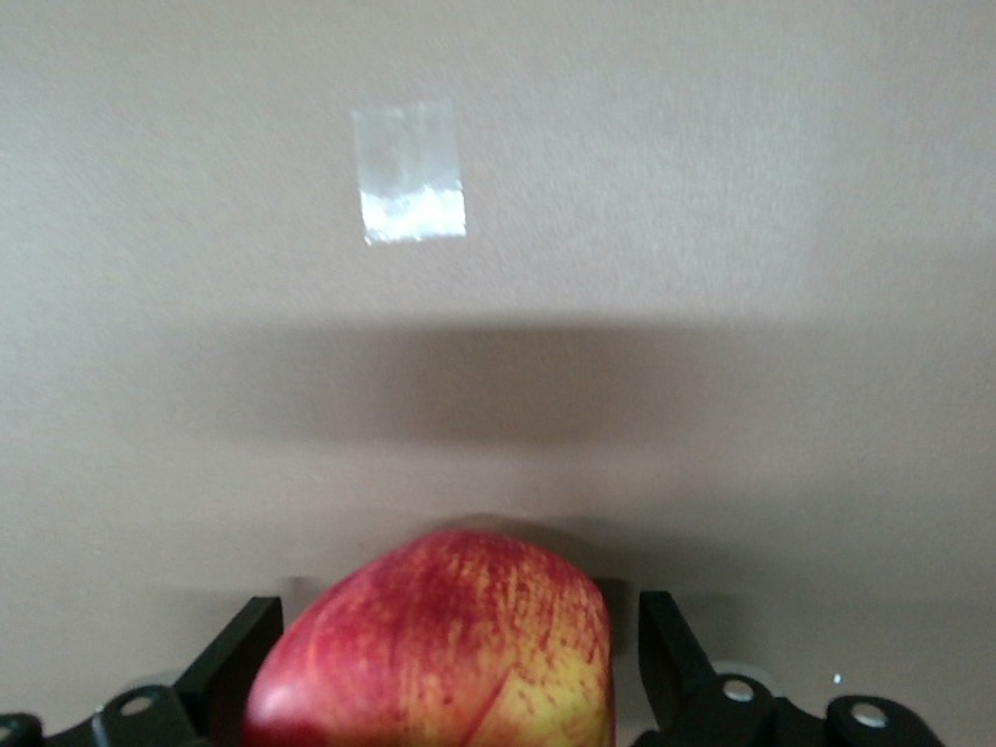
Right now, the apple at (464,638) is 2.7 in from the gripper tips.
